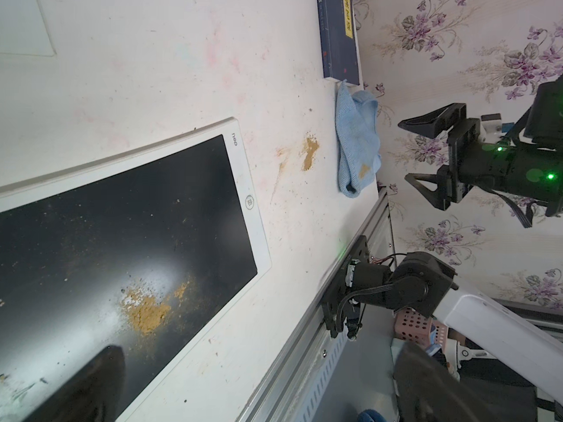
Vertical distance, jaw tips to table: 13.5 centimetres
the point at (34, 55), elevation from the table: 0.0 centimetres
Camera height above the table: 19.3 centimetres
